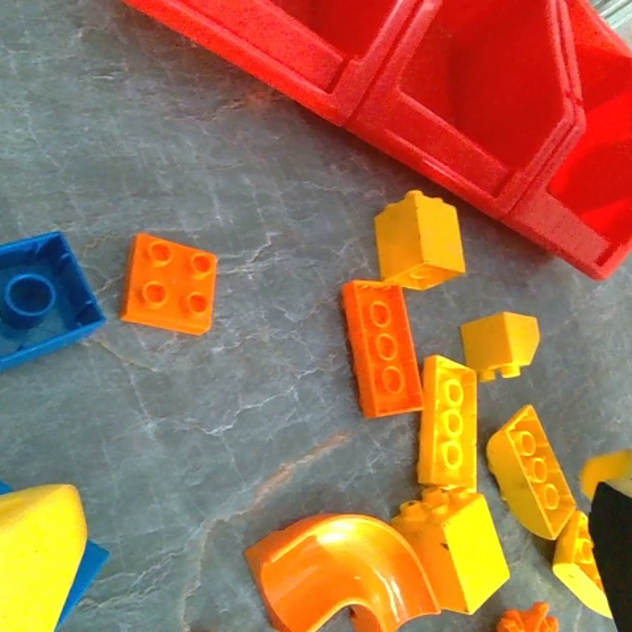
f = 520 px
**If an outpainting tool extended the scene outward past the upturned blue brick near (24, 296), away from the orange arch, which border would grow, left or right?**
left

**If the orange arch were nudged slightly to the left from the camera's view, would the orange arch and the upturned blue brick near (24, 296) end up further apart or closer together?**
closer together

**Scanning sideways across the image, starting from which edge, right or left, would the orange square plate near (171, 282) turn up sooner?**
left

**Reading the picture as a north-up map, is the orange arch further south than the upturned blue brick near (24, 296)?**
yes

